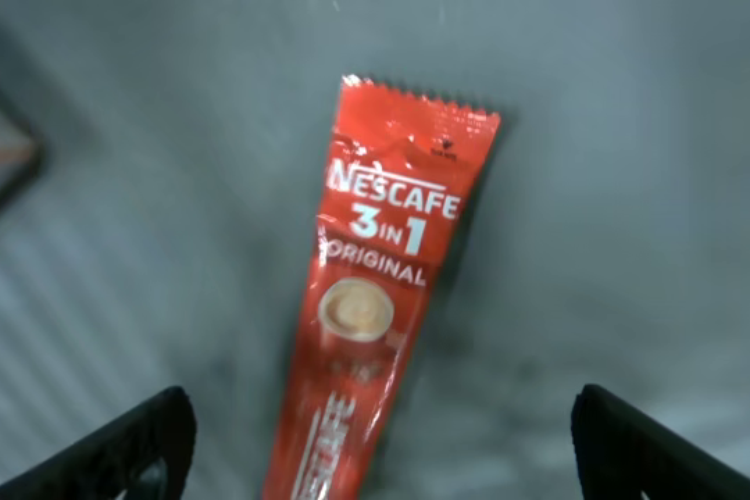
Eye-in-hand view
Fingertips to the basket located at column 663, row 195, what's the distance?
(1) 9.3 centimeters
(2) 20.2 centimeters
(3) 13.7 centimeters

1

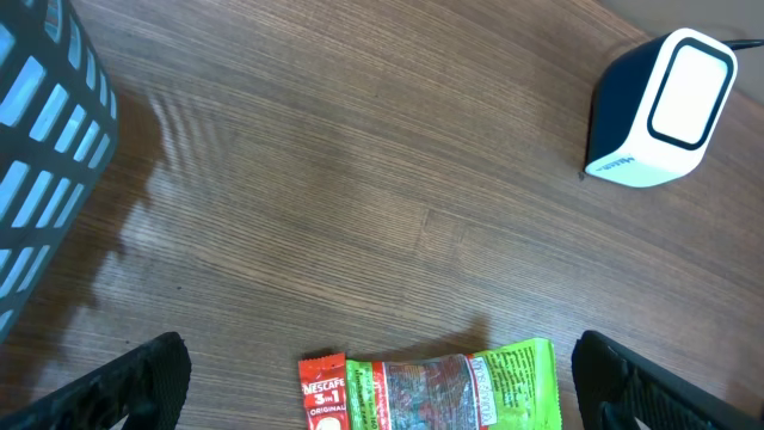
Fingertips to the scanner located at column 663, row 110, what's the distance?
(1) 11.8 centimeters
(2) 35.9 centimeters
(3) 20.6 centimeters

2

